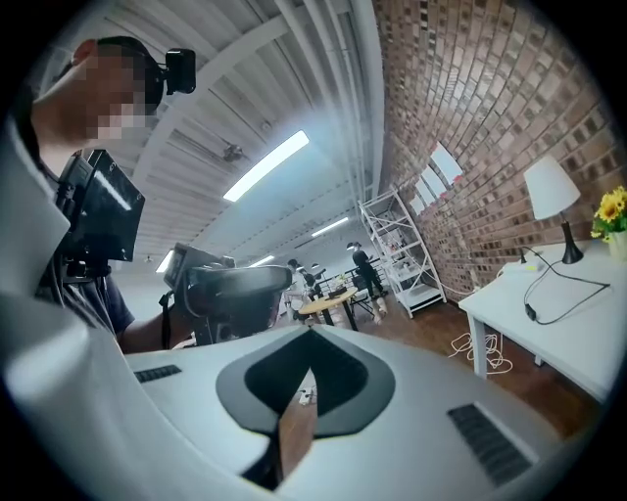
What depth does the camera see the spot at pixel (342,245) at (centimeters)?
The spot at pixel (342,245) sits 464.2 centimeters from the camera.
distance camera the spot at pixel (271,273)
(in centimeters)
The spot at pixel (271,273) has a depth from the camera of 14.9 centimeters.
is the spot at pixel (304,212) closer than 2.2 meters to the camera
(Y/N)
N
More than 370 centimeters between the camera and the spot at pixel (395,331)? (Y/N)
N
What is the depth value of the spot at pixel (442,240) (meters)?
The estimated depth of the spot at pixel (442,240) from the camera is 1.352 meters.
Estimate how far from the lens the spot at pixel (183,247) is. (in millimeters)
The spot at pixel (183,247) lies at roughly 159 millimeters from the camera.
